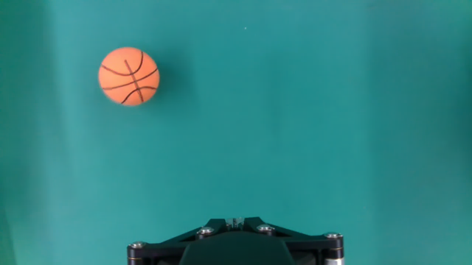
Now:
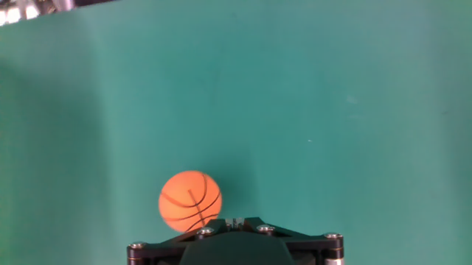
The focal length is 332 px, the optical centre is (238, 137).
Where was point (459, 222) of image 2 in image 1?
[349, 82]
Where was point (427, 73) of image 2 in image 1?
out of view
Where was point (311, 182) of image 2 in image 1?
[231, 62]
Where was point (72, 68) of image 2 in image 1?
out of view
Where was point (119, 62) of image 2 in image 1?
out of view
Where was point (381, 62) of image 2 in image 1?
out of view
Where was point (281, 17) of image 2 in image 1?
out of view
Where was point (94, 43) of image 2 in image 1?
out of view
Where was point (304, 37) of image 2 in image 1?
out of view
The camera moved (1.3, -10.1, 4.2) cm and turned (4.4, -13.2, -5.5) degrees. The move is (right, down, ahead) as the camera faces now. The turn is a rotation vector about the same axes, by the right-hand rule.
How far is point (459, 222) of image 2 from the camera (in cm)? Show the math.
Match in image 1: (349, 82)
Lens distortion: small
Without the rotation = (349, 82) rotated by (-4.4, 13.2, 5.5) degrees = (446, 119)
Shift in y = 119 − 222 = -103 px
Pixels from centre = 119 − 137 = -18 px
Depth = (focal length × move down − pixels from centre × move ahead) / shift = (332 × (-10.1) − (-18) × 4.2) / (-103) = (-3353.2 − (-75.6)) / (-103) = -3277.6 / (-103) = 31.8 cm
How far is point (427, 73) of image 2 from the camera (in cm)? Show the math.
Match in image 1: out of view, so can't triangulate
Depth ≈ 32.2 cm
